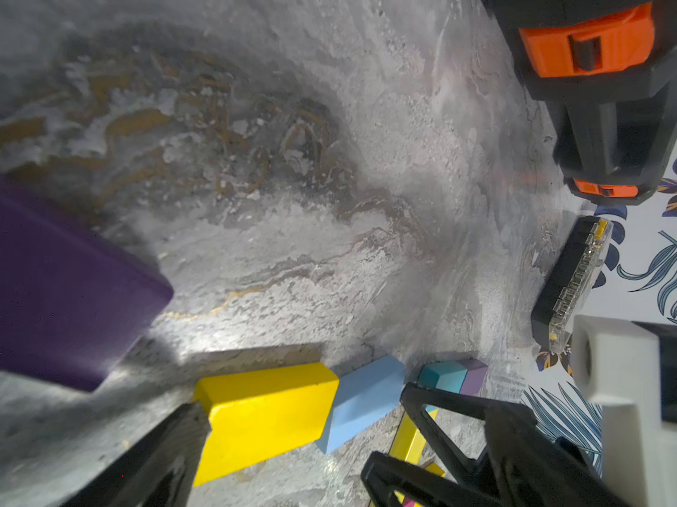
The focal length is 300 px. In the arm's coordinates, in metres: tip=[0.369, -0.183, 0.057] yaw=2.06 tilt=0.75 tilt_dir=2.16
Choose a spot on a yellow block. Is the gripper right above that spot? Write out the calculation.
Yellow block: at (266, 407)
Where the gripper would land: (272, 349)
Error right in the image ≈ -0.011 m
Error up in the image ≈ -0.012 m
Image right, in the arm's axes = (cos(yaw), sin(yaw)) = (cos(2.06), sin(2.06)) = (-0.470, 0.883)
Image up, in the arm's axes = (-sin(yaw), cos(yaw)) = (-0.883, -0.470)
Move = error right · image right + error up · image up = -0.011 · (-0.470, 0.883) + (-0.012) · (-0.883, -0.470) = (0.016, -0.004) m
Target = tip + move = (0.369, -0.183) + (0.016, -0.004) = (0.385, -0.187) m
Distance to move = √(0.016² + (-0.004)²) = 0.016 m
Lined up (within 0.02 m)? 0.016 < 0.02, so yes
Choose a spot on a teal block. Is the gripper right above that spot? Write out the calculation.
Teal block: at (444, 374)
Where the gripper would land: (272, 349)
Error right in the image ≈ 0.132 m
Error up in the image ≈ -0.090 m
Image right, in the arm's axes = (cos(yaw), sin(yaw)) = (cos(2.06), sin(2.06)) = (-0.470, 0.883)
Image up, in the arm's axes = (-sin(yaw), cos(yaw)) = (-0.883, -0.470)
Move = error right · image right + error up · image up = 0.132 · (-0.470, 0.883) + (-0.090) · (-0.883, -0.470) = (0.017, 0.159) m
Target = tip + move = (0.369, -0.183) + (0.017, 0.159) = (0.386, -0.024) m
Distance to move = √(0.017² + 0.159²) = 0.160 m
Lined up (within 0.02 m)? 0.160 ≥ 0.02, so no
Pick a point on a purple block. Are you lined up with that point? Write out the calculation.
Purple block: at (41, 302)
Where the gripper would land: (272, 349)
Error right in the image ≈ -0.057 m
Error up in the image ≈ 0.051 m
Image right, in the arm's axes = (cos(yaw), sin(yaw)) = (cos(2.06), sin(2.06)) = (-0.470, 0.883)
Image up, in the arm's axes = (-sin(yaw), cos(yaw)) = (-0.883, -0.470)
Move = error right · image right + error up · image up = -0.057 · (-0.470, 0.883) + 0.051 · (-0.883, -0.470) = (-0.018, -0.074) m
Target = tip + move = (0.369, -0.183) + (-0.018, -0.074) = (0.351, -0.257) m
Distance to move = √((-0.018)² + (-0.074)²) = 0.076 m
Lined up (within 0.02 m)? 0.076 ≥ 0.02, so no
